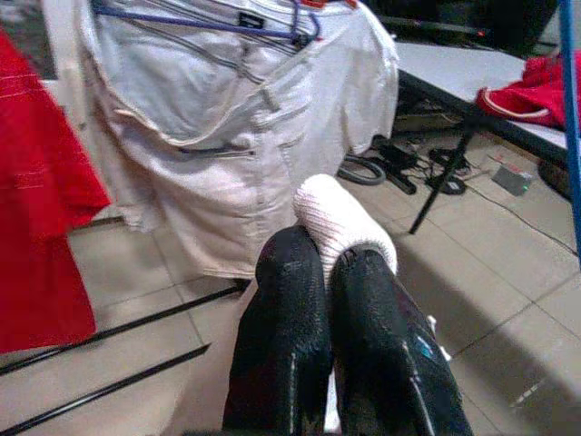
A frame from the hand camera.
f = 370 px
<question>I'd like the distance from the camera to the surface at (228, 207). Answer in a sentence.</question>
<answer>Looking through the camera, the surface at (228, 207) is about 635 millimeters away.</answer>
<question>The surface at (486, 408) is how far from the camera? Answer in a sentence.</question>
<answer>The camera sees the surface at (486, 408) at a depth of 901 millimeters.</answer>
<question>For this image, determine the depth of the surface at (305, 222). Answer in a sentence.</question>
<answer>The camera depth at the surface at (305, 222) is 86 millimeters.</answer>
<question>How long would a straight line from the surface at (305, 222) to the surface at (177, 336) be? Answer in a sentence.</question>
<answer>Going straight from the surface at (305, 222) to the surface at (177, 336) covers 868 millimeters.</answer>
